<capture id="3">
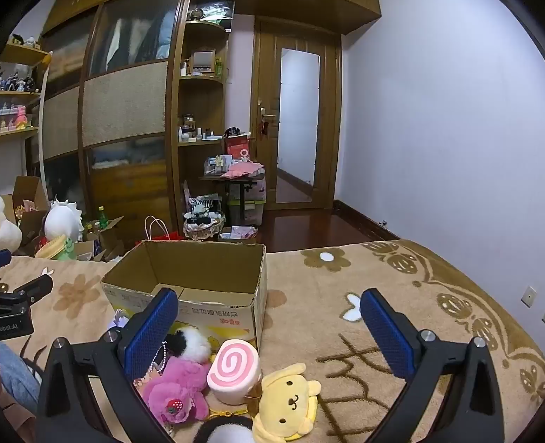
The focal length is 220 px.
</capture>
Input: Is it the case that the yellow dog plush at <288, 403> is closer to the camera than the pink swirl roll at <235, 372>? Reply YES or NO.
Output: YES
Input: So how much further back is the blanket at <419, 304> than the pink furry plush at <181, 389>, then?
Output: about 15.7 centimeters
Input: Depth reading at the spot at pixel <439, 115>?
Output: about 94.4 centimeters
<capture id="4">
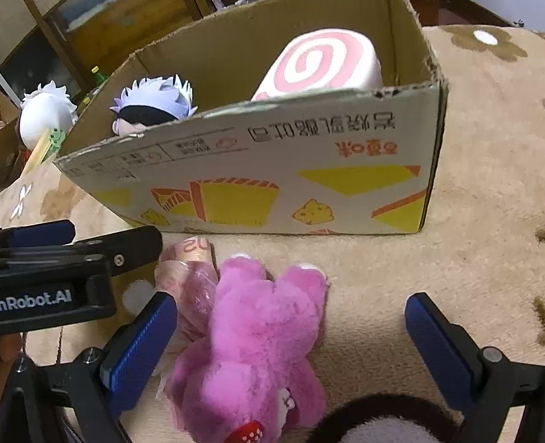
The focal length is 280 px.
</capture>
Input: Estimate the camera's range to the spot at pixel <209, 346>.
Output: about 12.5 centimeters
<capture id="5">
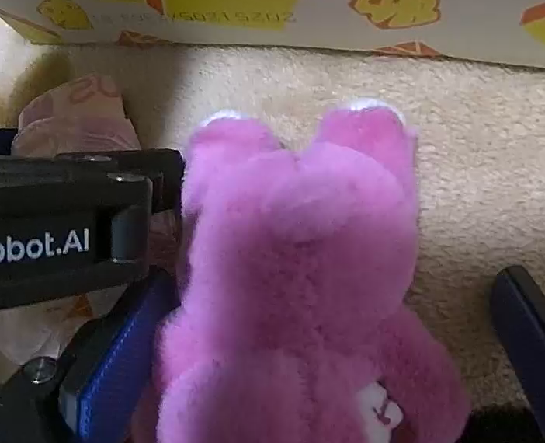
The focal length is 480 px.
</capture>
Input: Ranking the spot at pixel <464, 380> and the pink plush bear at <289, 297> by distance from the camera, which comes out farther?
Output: the spot at pixel <464, 380>
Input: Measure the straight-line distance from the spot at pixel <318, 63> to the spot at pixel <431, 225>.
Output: about 6.4 centimeters
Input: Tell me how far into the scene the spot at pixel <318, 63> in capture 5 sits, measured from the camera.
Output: about 14.7 centimeters
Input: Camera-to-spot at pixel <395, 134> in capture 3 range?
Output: about 137.5 centimeters
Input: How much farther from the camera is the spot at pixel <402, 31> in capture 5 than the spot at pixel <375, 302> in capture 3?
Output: 3.7 centimeters
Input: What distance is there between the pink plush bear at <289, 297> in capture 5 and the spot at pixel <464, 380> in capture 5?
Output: about 5.7 centimeters
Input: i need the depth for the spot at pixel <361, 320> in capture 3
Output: about 32.3 centimeters
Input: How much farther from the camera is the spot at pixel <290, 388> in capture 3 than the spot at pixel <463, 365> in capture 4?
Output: 12.2 centimeters
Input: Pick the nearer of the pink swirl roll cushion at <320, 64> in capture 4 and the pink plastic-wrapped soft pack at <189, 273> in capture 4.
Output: the pink swirl roll cushion
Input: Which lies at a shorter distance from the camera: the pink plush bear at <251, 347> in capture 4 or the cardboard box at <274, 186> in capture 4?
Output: the pink plush bear
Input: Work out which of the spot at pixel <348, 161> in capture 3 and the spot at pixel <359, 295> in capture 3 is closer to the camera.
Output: the spot at pixel <359, 295> in capture 3
